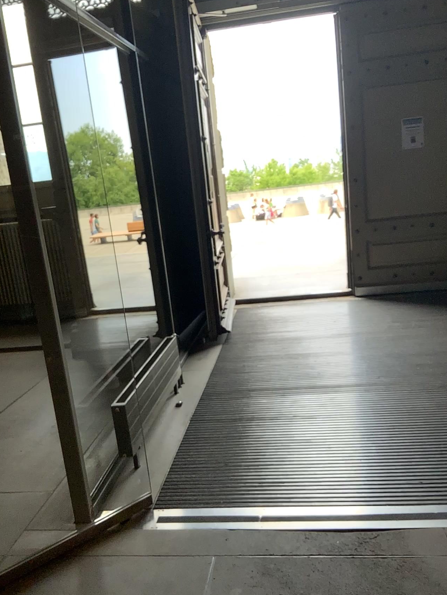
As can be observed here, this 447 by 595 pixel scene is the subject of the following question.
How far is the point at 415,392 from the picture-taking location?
347 cm

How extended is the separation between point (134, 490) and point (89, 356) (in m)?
2.19

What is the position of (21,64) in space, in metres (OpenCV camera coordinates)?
(-0.78, -0.89, 2.16)

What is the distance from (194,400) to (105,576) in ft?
5.57

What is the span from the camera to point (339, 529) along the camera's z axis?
2.26m

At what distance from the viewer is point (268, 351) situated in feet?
15.1

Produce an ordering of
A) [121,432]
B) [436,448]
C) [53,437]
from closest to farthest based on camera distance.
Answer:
[436,448] < [121,432] < [53,437]

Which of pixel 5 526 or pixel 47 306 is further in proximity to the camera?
pixel 5 526

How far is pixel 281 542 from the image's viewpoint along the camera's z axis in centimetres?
221

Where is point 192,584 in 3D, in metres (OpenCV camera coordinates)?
(-0.11, 1.05, 2.03)

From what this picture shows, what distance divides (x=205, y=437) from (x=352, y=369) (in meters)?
1.33

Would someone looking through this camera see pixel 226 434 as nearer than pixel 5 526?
No

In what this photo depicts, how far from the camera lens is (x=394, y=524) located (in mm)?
2259

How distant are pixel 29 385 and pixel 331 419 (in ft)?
7.82

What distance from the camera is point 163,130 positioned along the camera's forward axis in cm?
444

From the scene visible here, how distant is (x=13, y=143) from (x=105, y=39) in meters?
1.34

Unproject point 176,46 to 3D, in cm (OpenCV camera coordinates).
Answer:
(-37, -196, 441)

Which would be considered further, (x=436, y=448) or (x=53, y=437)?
(x=53, y=437)

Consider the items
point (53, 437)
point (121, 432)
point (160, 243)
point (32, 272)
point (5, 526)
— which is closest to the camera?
point (32, 272)

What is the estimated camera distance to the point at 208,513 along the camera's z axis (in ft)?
8.03

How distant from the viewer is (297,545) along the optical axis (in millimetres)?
2184

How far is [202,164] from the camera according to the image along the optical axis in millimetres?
4752

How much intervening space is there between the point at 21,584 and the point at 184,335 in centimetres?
281
